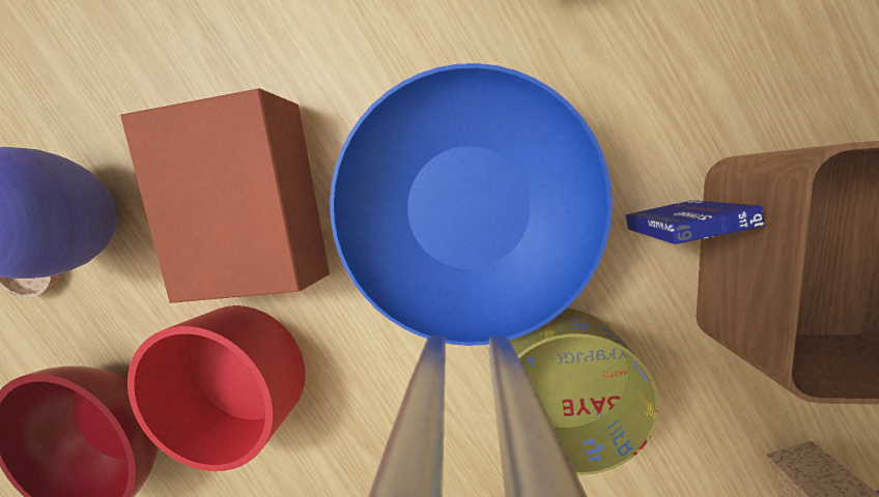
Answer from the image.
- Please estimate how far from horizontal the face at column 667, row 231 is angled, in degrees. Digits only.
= 90
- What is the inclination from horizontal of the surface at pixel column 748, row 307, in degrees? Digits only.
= 90
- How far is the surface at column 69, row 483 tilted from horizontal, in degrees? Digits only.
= 67
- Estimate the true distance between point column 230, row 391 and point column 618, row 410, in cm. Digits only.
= 25
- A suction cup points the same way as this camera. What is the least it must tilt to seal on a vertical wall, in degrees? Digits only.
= 77
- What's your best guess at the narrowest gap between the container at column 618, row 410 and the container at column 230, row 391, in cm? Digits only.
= 12
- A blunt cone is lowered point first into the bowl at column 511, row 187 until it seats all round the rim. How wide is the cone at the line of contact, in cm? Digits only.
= 13
